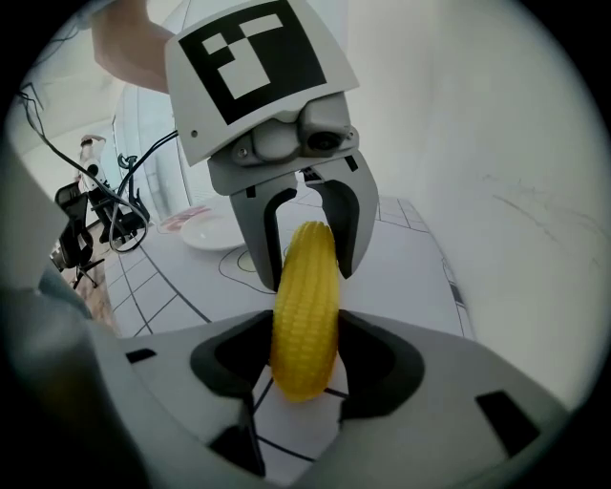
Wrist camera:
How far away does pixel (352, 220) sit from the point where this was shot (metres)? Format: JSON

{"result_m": 0.113}

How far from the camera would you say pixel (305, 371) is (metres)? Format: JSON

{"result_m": 0.063}

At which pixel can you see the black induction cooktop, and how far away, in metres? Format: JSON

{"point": null, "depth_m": null}

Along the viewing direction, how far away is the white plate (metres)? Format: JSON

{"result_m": 0.217}

